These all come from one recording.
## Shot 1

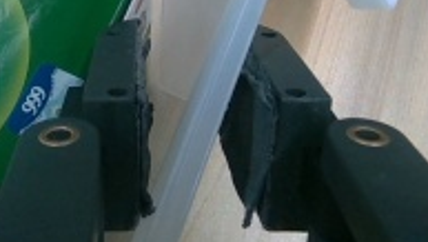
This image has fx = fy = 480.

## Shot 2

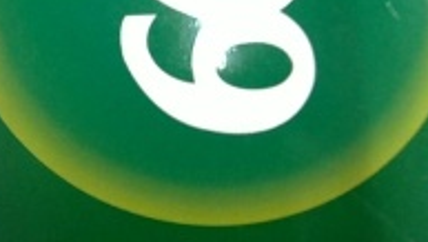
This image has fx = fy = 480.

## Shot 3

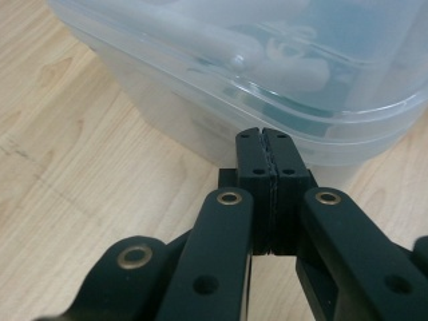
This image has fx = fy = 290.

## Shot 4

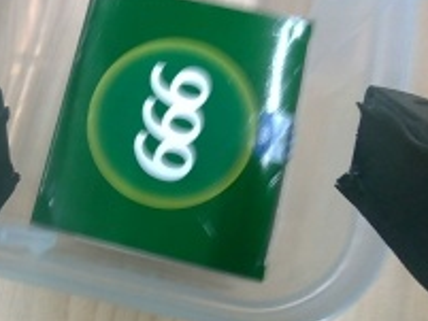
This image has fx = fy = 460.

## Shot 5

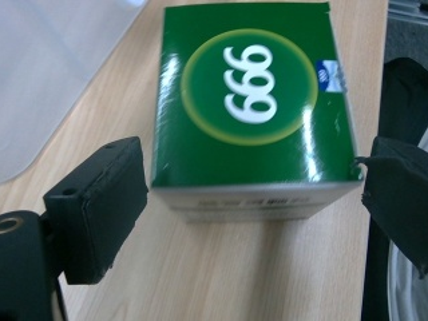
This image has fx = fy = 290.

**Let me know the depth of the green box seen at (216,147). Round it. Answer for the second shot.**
around 7 centimetres

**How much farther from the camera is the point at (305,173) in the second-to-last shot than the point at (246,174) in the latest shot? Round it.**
12 centimetres

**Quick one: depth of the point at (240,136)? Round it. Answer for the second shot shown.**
around 7 centimetres

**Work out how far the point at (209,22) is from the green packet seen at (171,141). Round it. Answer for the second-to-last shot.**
around 4 centimetres

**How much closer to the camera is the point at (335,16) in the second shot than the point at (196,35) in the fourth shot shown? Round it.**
7 centimetres

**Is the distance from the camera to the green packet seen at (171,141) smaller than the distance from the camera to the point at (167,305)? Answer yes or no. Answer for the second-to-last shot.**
yes

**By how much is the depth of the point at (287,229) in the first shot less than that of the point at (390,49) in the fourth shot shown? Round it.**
15 centimetres

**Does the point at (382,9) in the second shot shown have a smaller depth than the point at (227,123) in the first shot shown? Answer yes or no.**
yes

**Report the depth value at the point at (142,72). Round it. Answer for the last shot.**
around 21 centimetres

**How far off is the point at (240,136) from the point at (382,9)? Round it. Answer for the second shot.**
around 3 centimetres

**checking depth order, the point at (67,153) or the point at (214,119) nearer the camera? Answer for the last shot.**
the point at (214,119)

